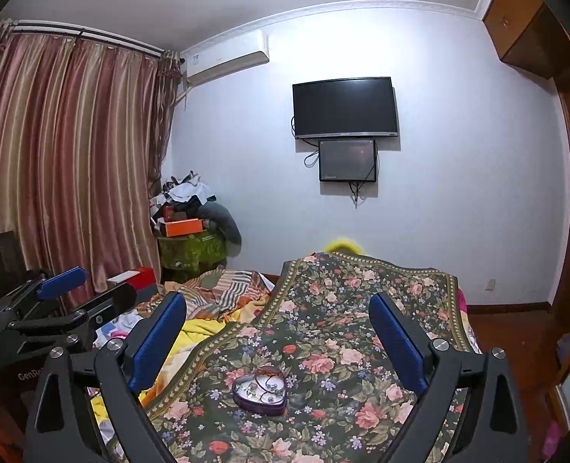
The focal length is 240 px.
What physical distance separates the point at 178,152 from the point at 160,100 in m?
0.587

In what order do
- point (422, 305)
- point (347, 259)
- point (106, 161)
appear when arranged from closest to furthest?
point (422, 305) → point (347, 259) → point (106, 161)

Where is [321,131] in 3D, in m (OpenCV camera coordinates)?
(0.257, -0.695, 1.523)

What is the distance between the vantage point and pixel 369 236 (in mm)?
1611

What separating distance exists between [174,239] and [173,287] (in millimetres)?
666

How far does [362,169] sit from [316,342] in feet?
4.131

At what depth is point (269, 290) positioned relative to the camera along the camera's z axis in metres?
1.218

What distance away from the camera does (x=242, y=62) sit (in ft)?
5.337

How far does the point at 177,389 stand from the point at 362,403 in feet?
1.211

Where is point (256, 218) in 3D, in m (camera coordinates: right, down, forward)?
(-0.235, -0.106, 1.916)

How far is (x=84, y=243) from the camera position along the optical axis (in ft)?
4.138

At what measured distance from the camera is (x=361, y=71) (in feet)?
4.520

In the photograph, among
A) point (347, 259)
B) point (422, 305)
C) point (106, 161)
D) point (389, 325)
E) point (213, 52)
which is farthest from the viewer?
point (213, 52)

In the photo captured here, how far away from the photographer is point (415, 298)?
0.766 metres

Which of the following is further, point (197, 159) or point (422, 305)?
point (197, 159)

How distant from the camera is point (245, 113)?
1.781 meters

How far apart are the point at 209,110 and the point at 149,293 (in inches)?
65.37

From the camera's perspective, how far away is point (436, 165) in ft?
4.355

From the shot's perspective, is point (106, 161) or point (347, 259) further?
point (106, 161)

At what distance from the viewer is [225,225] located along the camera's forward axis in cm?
184.5

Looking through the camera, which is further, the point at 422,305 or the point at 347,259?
the point at 347,259

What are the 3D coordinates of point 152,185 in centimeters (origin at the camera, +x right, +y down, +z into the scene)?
(-125.9, -44.3, 196.7)

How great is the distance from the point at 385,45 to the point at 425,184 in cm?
111.0
